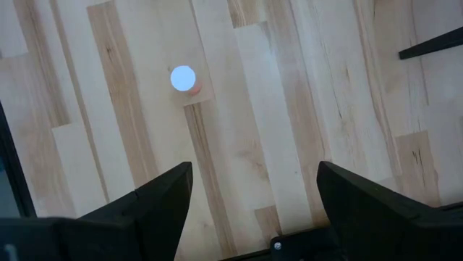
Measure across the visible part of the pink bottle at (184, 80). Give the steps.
True size: about 2.5 cm
Endpoints: (174, 87), (195, 75)
Size in pixels = sqrt((195 - 174)^2 + (87 - 75)^2) = 24 px
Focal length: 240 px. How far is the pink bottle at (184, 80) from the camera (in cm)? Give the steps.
Distance from the camera = focal length * true size / size in pixels = 240 * 2.5 / 24 = 25.0 cm
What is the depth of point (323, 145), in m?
0.313
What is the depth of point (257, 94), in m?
0.308
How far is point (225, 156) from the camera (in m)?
0.314
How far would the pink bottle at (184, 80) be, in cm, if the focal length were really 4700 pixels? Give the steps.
Distance from the camera = focal length * true size / size in pixels = 4700 * 2.5 / 24 = 489.6 cm
